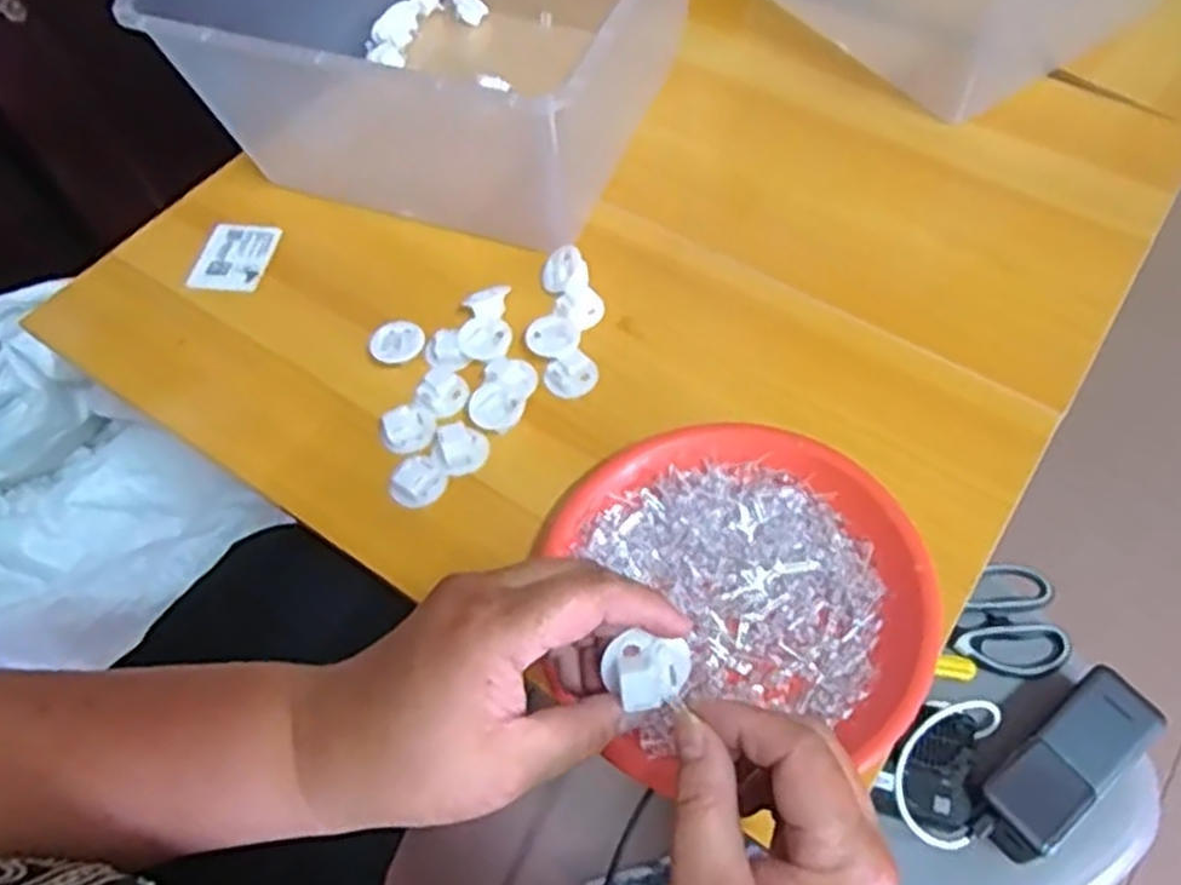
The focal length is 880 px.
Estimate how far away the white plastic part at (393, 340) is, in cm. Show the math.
Edges: (368, 342), (426, 342)
Actual size ≈ 3.6 cm
Apparent size = 426 − 368 = 58 px
Distance = focal length × actual size / apparent size = 880 × 3.6 / 58 = 54.6 cm
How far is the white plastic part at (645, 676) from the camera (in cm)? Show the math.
Edges: (599, 671), (691, 671)
Actual size ≈ 3.3 cm
Apparent size = 691 − 599 = 92 px
Distance = focal length × actual size / apparent size = 880 × 3.3 / 92 = 31.6 cm
